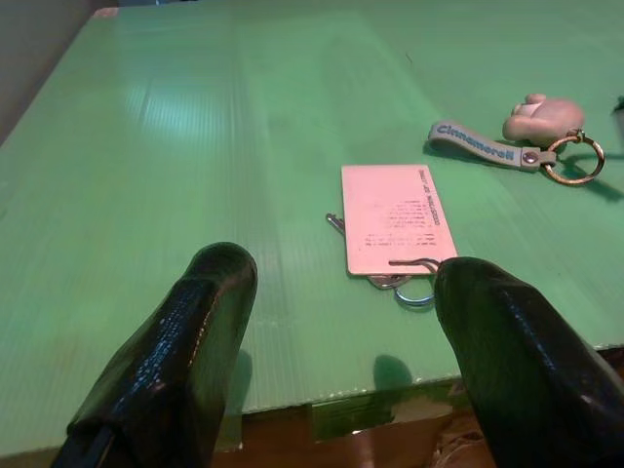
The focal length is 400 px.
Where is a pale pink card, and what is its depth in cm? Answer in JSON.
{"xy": [396, 217], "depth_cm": 19.7}
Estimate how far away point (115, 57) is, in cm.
34.0
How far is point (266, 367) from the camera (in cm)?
14.8
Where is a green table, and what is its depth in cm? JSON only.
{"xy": [175, 127], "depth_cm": 26.2}
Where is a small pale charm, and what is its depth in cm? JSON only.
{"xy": [542, 117], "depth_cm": 23.0}
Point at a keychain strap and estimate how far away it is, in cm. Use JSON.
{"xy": [476, 145], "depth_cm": 23.0}
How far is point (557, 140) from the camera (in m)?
0.226
